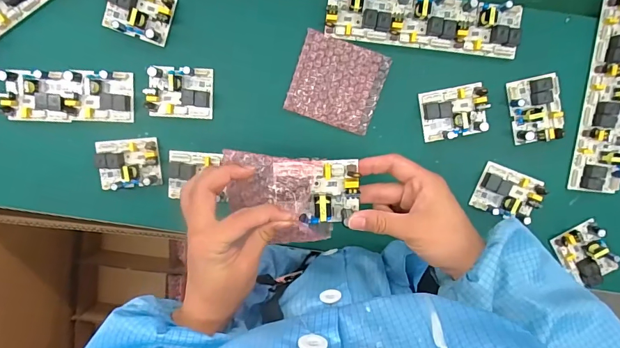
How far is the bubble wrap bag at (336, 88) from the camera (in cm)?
50.6
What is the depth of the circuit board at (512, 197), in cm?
52.1
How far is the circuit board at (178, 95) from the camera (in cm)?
50.2
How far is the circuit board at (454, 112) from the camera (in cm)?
50.7
